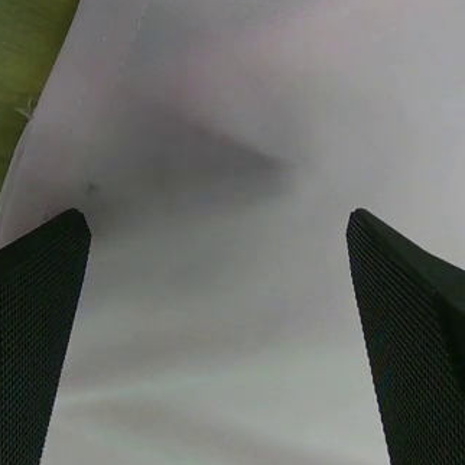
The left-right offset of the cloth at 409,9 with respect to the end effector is 0.056 metres to the right.
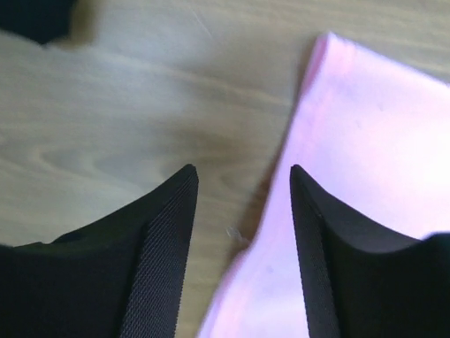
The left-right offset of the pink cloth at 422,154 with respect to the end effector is 0.107 metres to the right.
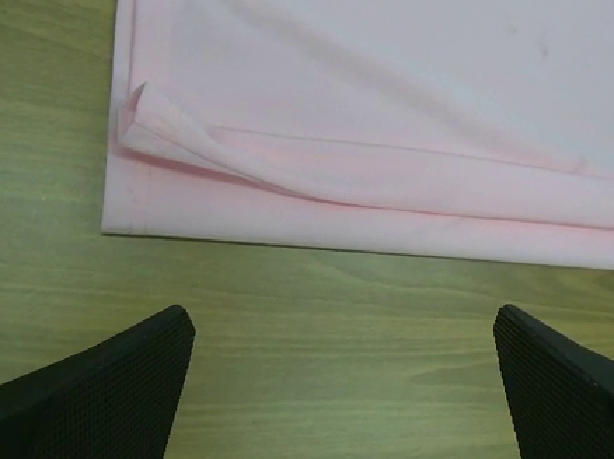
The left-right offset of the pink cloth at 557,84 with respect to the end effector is 0.143 metres to the right.
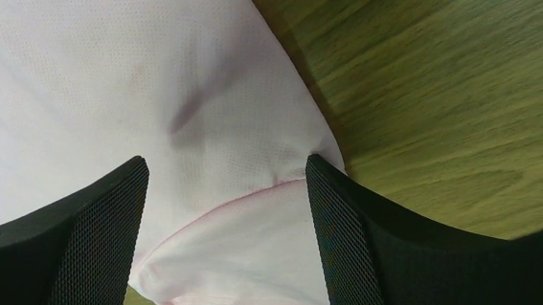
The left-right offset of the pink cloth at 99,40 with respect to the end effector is 0.048 metres to the left.
